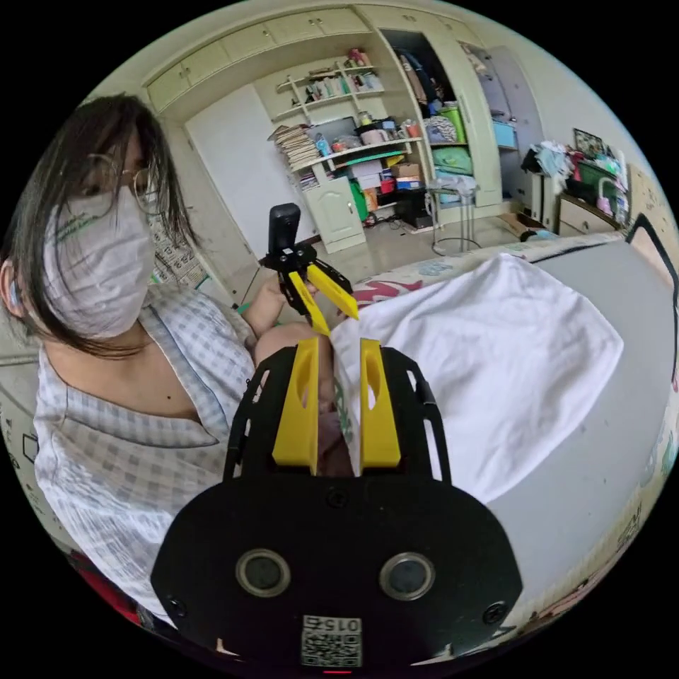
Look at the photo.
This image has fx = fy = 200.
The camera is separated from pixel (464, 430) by 0.17 m.
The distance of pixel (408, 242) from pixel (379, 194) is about 0.83 m.
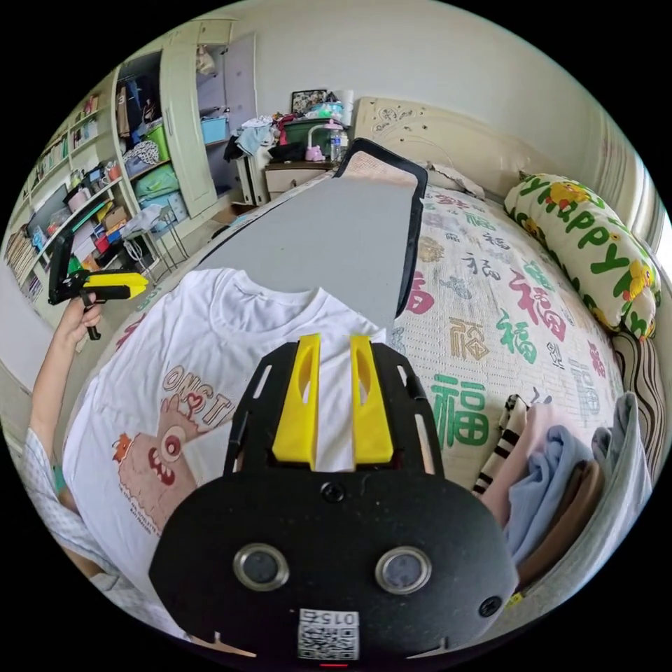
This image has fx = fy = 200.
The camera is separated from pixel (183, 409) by 0.22 m.
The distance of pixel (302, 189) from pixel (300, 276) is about 0.73 m.
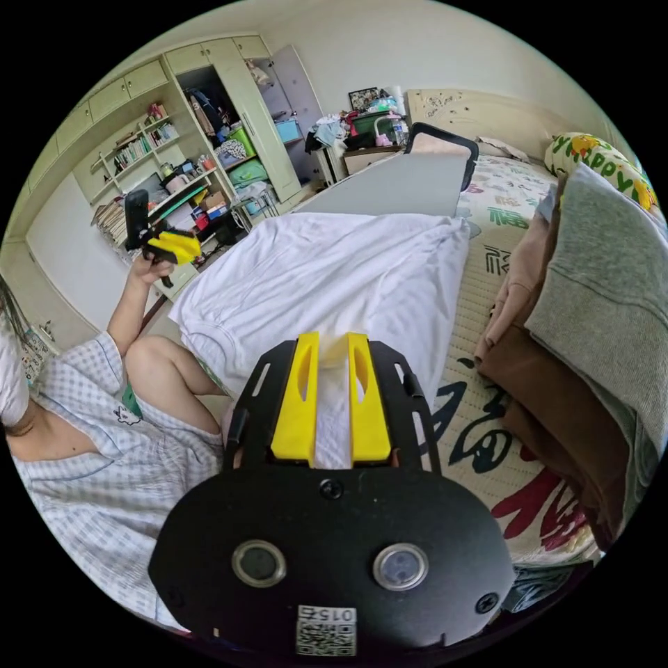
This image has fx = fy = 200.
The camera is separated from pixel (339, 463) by 0.17 m.
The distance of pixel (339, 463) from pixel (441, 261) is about 0.29 m.
